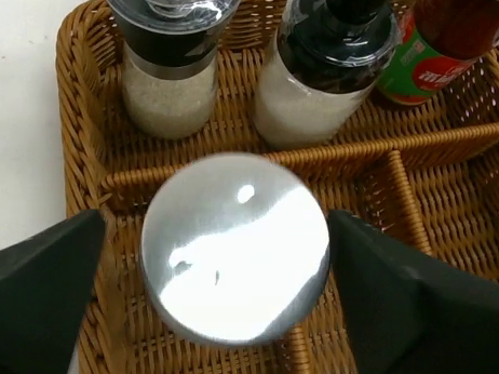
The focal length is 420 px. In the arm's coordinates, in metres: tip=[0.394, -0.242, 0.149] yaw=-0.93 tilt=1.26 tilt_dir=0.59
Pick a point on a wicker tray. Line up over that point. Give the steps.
Wicker tray: at (458, 176)
Where the gripper would land: (213, 219)
Error right in the picture ≈ 0.194 m
Error up in the picture ≈ 0.069 m
Picture right, in the arm's axes = (cos(yaw), sin(yaw)) = (cos(-0.93), sin(-0.93)) = (0.598, -0.802)
Picture up, in the arm's axes = (-sin(yaw), cos(yaw)) = (0.802, 0.598)
Move = error right × picture right + error up × picture up = 0.194 × (0.598, -0.802) + 0.069 × (0.802, 0.598) = (0.171, -0.114) m
Goal = tip + move = (0.394, -0.242) + (0.171, -0.114) = (0.565, -0.356) m
Distance to move = √(0.171² + (-0.114)²) = 0.206 m
Lined up already (within 0.02 m)? 0.206 ≥ 0.02, so no
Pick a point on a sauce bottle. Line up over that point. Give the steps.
Sauce bottle: at (466, 10)
Where the gripper would land: (213, 219)
Error right in the picture ≈ 0.131 m
Error up in the picture ≈ 0.116 m
Picture right, in the arm's axes = (cos(yaw), sin(yaw)) = (cos(-0.93), sin(-0.93)) = (0.598, -0.802)
Picture up, in the arm's axes = (-sin(yaw), cos(yaw)) = (0.802, 0.598)
Move = error right × picture right + error up × picture up = 0.131 × (0.598, -0.802) + 0.116 × (0.802, 0.598) = (0.171, -0.036) m
Goal = tip + move = (0.394, -0.242) + (0.171, -0.036) = (0.565, -0.278) m
Distance to move = √(0.171² + (-0.036)²) = 0.175 m
Lined up already (within 0.02 m)? 0.175 ≥ 0.02, so no
